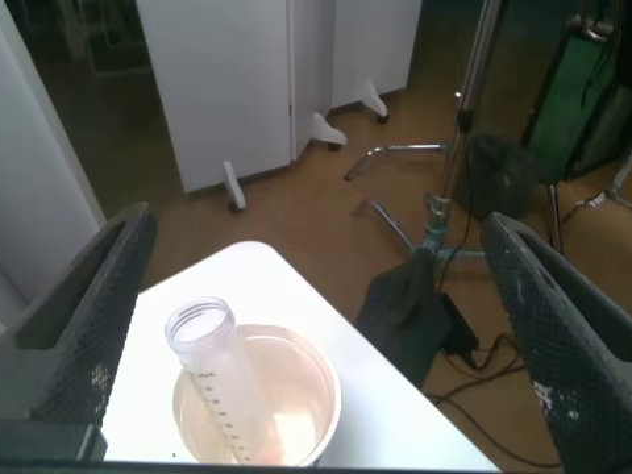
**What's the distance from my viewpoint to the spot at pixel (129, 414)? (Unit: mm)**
265 millimetres

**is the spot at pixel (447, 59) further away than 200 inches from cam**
no

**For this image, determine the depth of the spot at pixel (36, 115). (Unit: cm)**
69.7 centimetres

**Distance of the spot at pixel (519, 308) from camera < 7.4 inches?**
yes

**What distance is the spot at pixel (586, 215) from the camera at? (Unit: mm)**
1420 millimetres

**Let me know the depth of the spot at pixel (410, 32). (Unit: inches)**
69.3 inches

